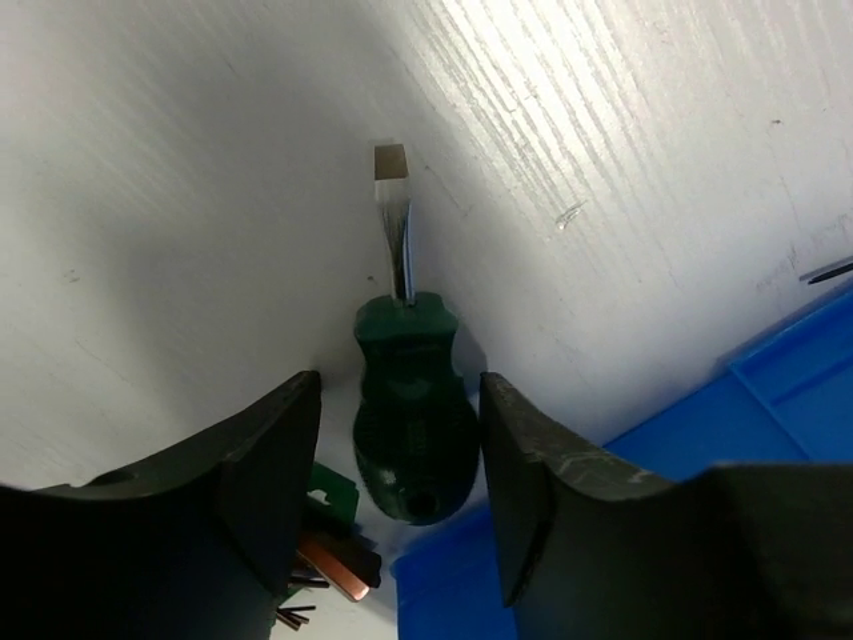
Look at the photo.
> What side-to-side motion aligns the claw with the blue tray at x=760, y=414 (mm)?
102 mm right
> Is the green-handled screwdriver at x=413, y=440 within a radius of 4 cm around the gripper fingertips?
yep
